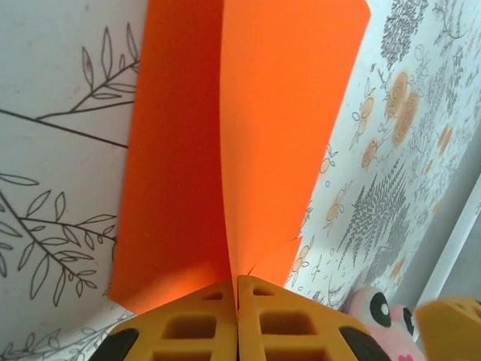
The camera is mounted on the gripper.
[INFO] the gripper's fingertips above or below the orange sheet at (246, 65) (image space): below
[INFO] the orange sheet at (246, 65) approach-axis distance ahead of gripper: 0.024 metres
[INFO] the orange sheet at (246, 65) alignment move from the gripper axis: 0.002 metres to the right, 0.061 metres up
